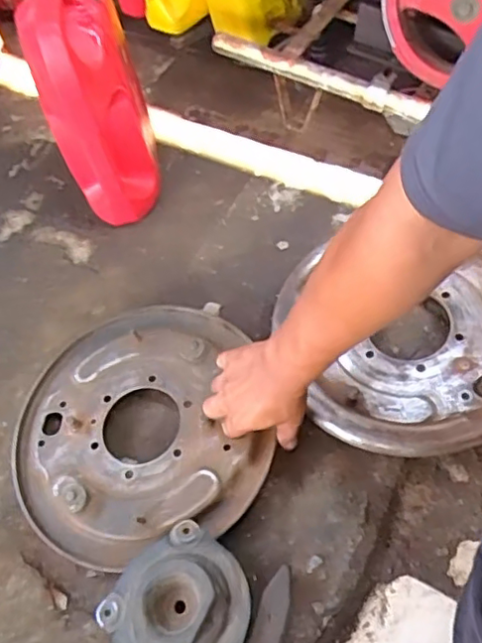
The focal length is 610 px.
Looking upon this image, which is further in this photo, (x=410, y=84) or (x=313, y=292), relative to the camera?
(x=410, y=84)

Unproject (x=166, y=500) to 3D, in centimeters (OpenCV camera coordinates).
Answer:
(-7.7, 18.5, 62.2)

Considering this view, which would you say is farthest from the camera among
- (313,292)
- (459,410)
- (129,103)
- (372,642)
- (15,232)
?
(15,232)

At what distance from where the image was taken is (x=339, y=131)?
33.33 inches

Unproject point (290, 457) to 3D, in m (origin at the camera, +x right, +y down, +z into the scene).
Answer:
(0.053, 0.147, 0.648)

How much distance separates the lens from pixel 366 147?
33.54 inches

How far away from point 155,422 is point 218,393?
12.2cm

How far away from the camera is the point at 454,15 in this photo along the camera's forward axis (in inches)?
25.26

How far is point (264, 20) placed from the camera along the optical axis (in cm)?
94.3

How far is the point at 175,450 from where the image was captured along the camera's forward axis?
0.653 m

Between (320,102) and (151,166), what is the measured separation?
239 millimetres

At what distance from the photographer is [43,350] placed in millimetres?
775

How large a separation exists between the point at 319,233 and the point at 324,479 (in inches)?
13.06

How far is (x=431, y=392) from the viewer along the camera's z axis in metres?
0.638

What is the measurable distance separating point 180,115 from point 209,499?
0.610 m

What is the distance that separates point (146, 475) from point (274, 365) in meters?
0.215

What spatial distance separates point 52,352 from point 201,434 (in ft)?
0.801

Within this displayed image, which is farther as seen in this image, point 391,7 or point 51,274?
point 51,274

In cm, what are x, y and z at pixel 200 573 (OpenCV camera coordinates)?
(-3.7, 23.2, 55.2)

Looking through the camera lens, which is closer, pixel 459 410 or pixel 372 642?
pixel 372 642

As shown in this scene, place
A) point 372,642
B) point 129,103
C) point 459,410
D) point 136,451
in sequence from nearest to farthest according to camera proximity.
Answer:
point 372,642
point 459,410
point 136,451
point 129,103

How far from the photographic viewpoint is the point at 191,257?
819 millimetres

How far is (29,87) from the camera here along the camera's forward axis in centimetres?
111.3
